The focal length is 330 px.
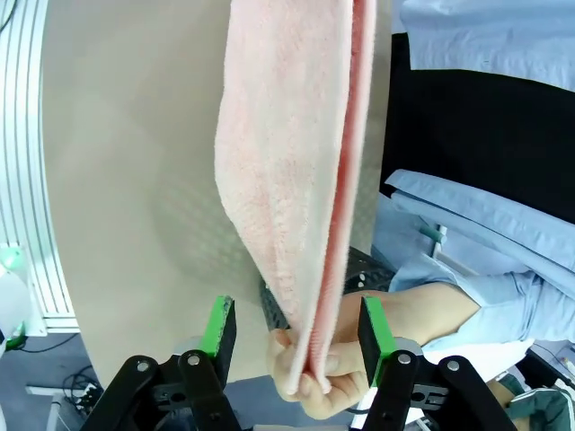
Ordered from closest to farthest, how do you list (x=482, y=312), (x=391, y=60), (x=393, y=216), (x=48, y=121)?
(x=482, y=312) → (x=48, y=121) → (x=391, y=60) → (x=393, y=216)

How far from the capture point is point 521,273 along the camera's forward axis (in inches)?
14.95

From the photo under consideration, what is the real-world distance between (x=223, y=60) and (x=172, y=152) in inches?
6.36

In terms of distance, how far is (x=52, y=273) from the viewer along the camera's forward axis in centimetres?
59.3

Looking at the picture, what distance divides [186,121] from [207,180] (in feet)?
0.325

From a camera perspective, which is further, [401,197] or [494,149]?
[401,197]

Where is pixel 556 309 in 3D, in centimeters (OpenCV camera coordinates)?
(36.0, 11.9, 31.9)

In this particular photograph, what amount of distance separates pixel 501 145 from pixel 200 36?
1.546 ft

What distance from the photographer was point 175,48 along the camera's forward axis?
0.421 meters

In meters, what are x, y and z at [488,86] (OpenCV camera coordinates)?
(0.292, -0.197, 0.385)

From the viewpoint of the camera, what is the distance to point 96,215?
46.0cm

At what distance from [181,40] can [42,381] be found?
216.2 cm

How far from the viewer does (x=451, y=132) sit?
1.505 ft

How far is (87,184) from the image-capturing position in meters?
0.440

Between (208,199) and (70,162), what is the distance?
0.237m

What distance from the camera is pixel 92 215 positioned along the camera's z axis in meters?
0.457

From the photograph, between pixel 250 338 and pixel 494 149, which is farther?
pixel 250 338

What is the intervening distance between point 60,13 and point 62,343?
5.784 feet

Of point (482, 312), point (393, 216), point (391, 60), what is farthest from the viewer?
point (393, 216)

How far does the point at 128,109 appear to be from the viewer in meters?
0.428

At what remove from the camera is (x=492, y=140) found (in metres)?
0.396

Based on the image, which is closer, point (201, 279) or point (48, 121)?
point (48, 121)

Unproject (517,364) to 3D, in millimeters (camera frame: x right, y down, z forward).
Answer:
(1202, 754, 1296)
